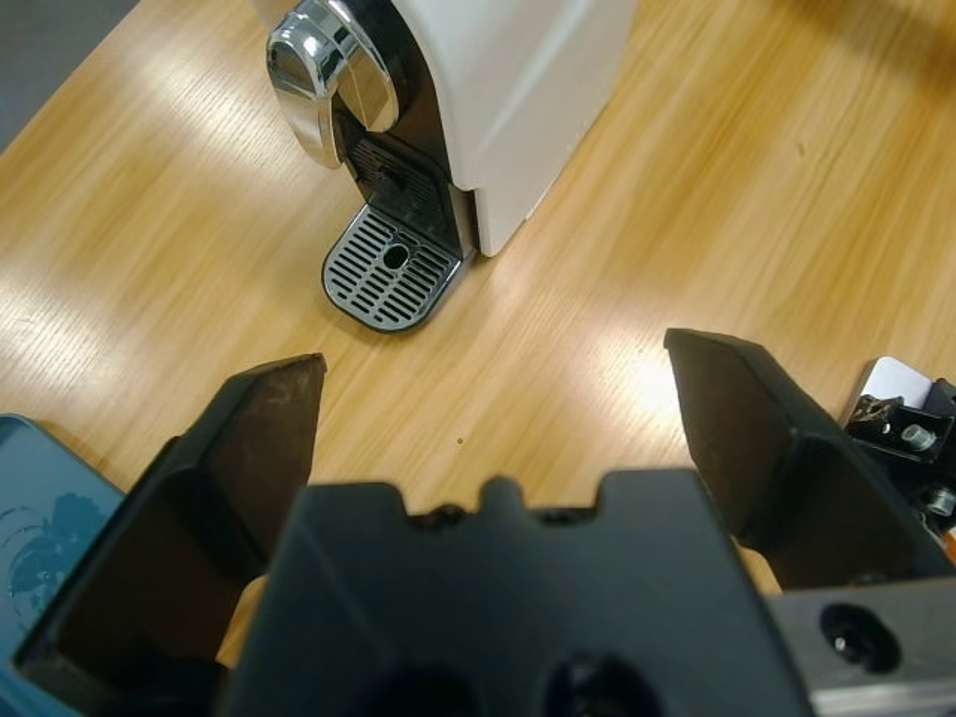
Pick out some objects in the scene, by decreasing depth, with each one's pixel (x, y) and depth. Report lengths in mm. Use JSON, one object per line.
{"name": "blue plastic tray", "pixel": [53, 505], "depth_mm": 311}
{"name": "white coffee machine", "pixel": [453, 120], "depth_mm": 179}

